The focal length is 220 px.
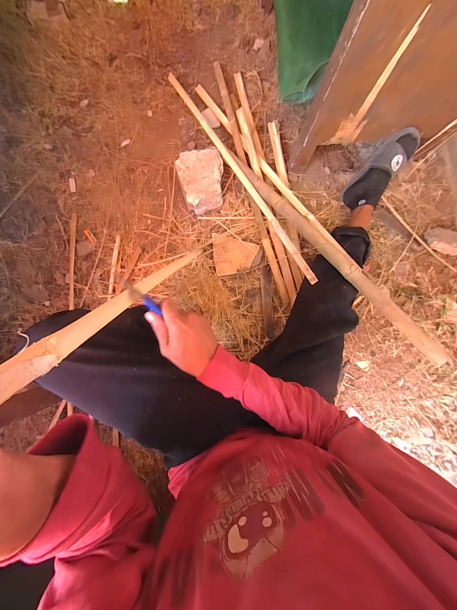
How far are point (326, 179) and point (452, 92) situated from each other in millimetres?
351

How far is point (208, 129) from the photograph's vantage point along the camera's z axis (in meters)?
0.796

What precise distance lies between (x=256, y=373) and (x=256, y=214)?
24.18 inches

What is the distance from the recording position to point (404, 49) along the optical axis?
0.471 m

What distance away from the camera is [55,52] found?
893 mm

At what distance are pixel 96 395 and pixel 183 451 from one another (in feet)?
0.610

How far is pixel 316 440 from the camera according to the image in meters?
0.315

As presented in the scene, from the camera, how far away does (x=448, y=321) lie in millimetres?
766

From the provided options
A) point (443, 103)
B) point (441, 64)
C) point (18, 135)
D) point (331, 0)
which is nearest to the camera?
point (441, 64)

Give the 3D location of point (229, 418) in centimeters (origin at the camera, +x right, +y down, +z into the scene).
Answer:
(0.2, 20.0, 38.8)

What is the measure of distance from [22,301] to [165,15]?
129.4 centimetres

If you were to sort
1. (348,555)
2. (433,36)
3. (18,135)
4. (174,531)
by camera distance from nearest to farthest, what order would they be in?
(348,555) → (174,531) → (433,36) → (18,135)

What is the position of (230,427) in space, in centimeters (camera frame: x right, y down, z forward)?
(0.4, 21.9, 39.2)

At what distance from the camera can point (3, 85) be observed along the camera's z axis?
0.891 meters

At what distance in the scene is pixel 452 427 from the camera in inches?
27.68

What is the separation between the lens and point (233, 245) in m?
0.779

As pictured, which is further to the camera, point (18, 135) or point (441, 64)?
point (18, 135)

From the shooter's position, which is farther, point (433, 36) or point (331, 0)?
point (331, 0)

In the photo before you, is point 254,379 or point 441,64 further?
point 441,64

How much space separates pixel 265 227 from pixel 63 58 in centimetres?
109.6

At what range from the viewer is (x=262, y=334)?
0.780 meters

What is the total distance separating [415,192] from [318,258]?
0.489m

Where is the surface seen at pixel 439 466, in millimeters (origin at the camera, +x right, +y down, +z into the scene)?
(660, 506, 688)
